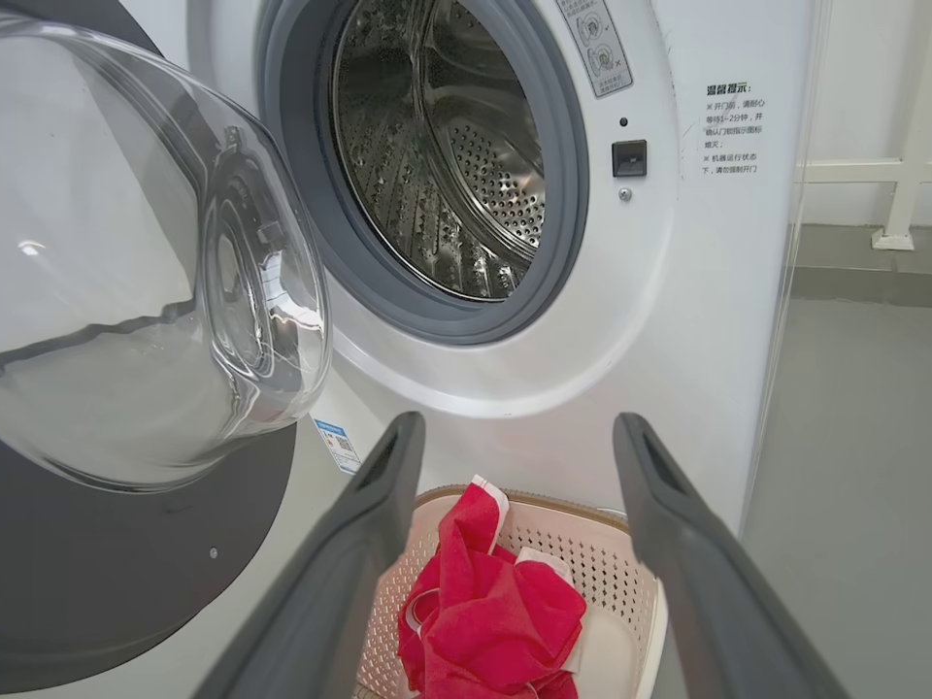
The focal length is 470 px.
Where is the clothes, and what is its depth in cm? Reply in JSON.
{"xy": [485, 611], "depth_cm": 43.0}
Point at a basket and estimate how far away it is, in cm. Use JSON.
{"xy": [602, 552], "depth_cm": 52.1}
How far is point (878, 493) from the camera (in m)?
0.642
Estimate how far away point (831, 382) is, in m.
0.848
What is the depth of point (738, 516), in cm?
43.5
